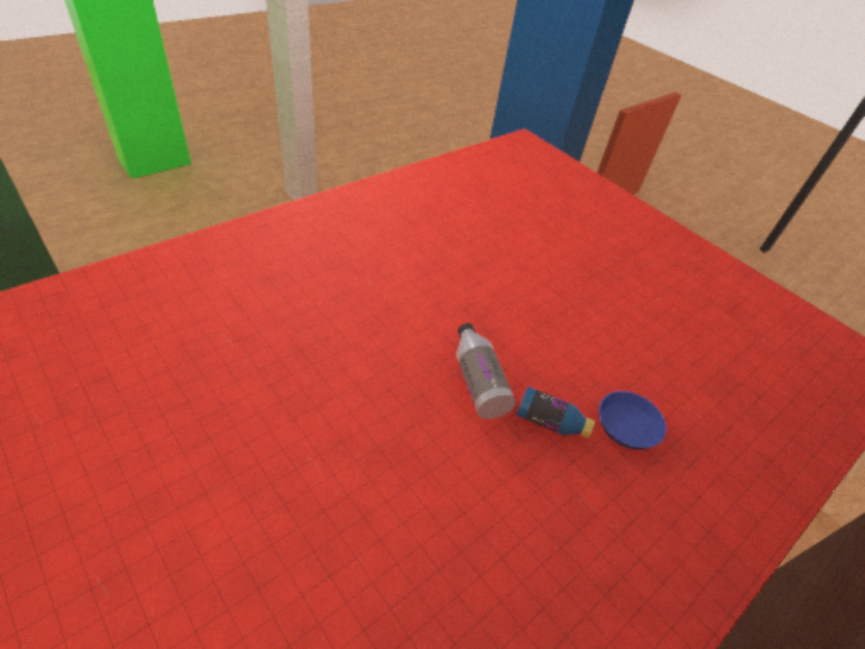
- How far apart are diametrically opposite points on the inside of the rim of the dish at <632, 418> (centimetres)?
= 10.8
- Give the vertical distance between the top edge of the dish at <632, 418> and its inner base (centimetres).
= 1.8
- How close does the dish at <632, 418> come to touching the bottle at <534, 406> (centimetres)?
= 2.0
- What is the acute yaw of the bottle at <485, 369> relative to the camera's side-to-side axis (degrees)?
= 76
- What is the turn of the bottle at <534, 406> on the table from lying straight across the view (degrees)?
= 24
